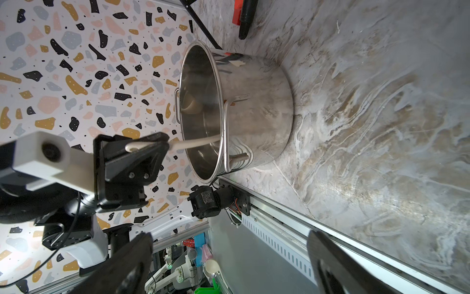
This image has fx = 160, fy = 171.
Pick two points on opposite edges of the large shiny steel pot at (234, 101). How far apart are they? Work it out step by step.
Physical size ≈ 29.2 cm
Opposite edges: (176, 119), (289, 86)
Apparent size = √((289 - 176)² + (119 - 86)²) = 118 px
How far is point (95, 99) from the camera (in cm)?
64.1
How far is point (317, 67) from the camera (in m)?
0.280
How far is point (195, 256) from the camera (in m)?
0.944
